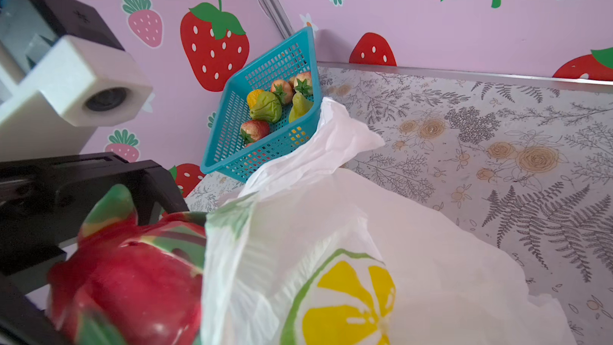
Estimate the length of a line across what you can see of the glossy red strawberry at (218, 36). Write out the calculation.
Physical span ≈ 16.1 cm
Edges: (186, 55), (240, 24)
Span in the image = √((240 − 186)² + (55 − 24)²) = 62 px
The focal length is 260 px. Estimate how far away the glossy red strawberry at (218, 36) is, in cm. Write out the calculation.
Depth = focal length × physical span / span in the image = 260 × 16.1 / 62 = 67.5 cm
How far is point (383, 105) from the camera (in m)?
0.499
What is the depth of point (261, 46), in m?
0.735
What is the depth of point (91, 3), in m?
0.505
